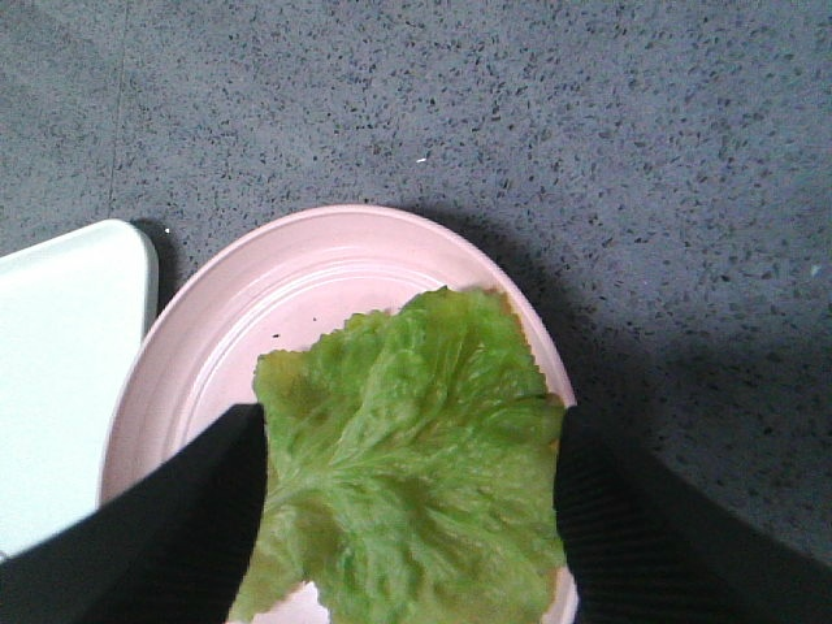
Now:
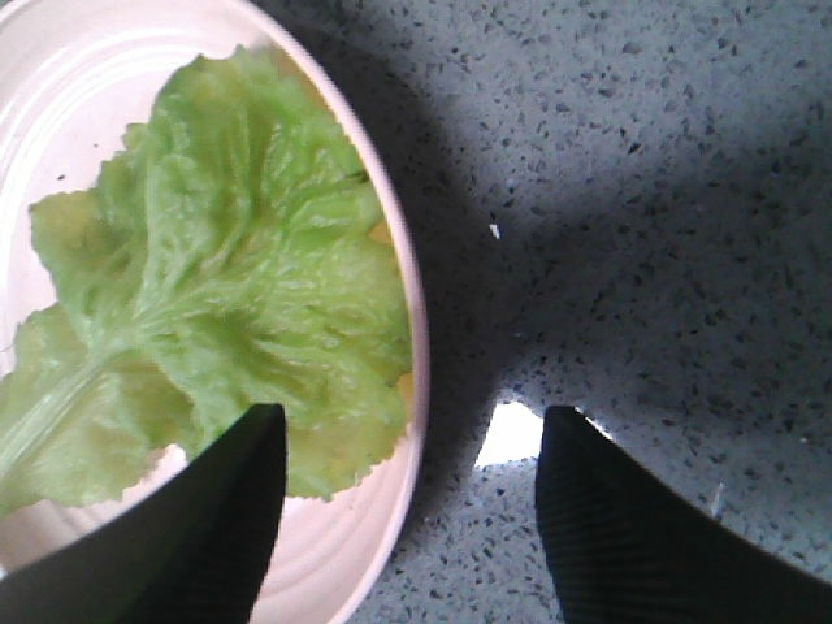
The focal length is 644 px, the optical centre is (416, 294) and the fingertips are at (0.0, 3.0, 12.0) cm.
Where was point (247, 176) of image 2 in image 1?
[450, 375]
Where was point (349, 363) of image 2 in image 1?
[505, 547]
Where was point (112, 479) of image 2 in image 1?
[252, 601]
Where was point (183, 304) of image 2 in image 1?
[374, 463]
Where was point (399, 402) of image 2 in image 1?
[542, 592]
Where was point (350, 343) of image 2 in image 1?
[509, 531]
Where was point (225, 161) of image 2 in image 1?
[440, 362]
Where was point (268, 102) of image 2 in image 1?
[483, 328]
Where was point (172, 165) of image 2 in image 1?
[402, 357]
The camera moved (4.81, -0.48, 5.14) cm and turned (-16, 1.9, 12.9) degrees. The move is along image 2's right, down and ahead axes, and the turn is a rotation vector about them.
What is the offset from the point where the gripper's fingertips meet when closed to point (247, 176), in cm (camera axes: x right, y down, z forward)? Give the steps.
Match in image 1: (450, 375)
Lens distortion: small
With the camera's turn undone = (450, 375) rotated by (16, -1.9, -12.9) degrees = (426, 188)
Disparity in x = 426 − 247 = 179 px
Pixels from centre = 426 − 416 = 10 px
Depth = (focal length × move right − pixels from centre × move ahead) ÷ disparity = (644 × 4.81 − 10 × 5.14) ÷ 179 = (3097.64 − 51.4) ÷ 179 = 3046.24 ÷ 179 = 17.0 cm
Right of the camera = (x − centre x) × depth ÷ focal length = (247 − 416) × 17.0 ÷ 644 = -4.5 cm
Down from the camera = (y − centre y) × depth ÷ focal length = (176 − 294) × 17.0 ÷ 644 = -3.1 cm
From the fingertips = (right, down, depth) − fingertips = (-4.5, -3.1, 17.0) − (0.0, 3.0, 12.0) = (-4.5, -6.1, 5.0) cm
Between the fingers? no
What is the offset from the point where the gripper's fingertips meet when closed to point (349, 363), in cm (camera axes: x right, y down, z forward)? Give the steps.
Match in image 1: (505, 547)
Lens distortion: small
With the camera's turn undone = (505, 547) rotated by (16, -1.9, -12.9) degrees = (510, 334)
Disparity in x = 510 − 349 = 161 px
Pixels from centre = 510 − 416 = 94 px
Depth = (focal length × move right − pixels from centre × move ahead) ÷ disparity = (644 × 4.81 − 94 × 5.14) ÷ 161 = (3097.64 − 483.16) ÷ 161 = 2614.48 ÷ 161 = 16.2 cm
Right of the camera = (x − centre x) × depth ÷ focal length = (349 − 416) × 16.2 ÷ 644 = -1.7 cm
Down from the camera = (y − centre y) × depth ÷ focal length = (363 − 294) × 16.2 ÷ 644 = 1.7 cm
From the fingertips = (right, down, depth) − fingertips = (-1.7, 1.7, 16.2) − (0.0, 3.0, 12.0) = (-1.7, -1.3, 4.2) cm
Between the fingers? no
